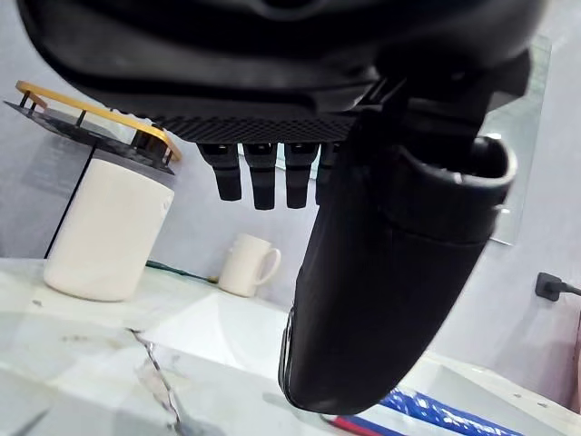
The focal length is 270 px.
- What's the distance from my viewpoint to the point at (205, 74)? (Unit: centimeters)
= 4.7
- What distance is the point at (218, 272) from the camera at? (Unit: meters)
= 0.626
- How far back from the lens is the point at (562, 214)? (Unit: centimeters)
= 73.4
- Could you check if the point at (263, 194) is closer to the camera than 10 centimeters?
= nope
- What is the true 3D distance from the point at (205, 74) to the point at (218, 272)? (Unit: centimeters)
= 61.7
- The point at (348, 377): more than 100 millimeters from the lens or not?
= nope
